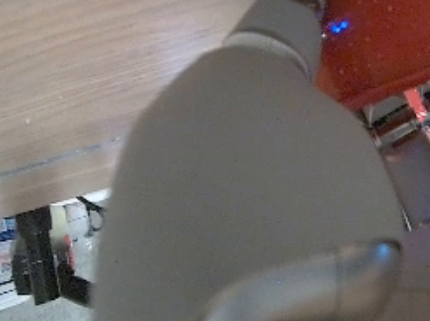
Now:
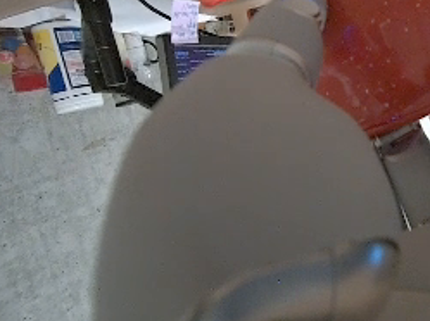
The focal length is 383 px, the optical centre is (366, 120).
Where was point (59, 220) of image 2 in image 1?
out of view
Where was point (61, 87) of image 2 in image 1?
out of view
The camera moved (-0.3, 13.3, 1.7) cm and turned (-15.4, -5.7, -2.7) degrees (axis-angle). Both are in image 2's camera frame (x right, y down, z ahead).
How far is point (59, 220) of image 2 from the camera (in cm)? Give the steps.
Same point in image 1: out of view, so can't triangulate
Depth ≈ 112.3 cm
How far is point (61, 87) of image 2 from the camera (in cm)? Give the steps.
Same point in image 1: out of view, so can't triangulate
Depth ≈ 98.3 cm
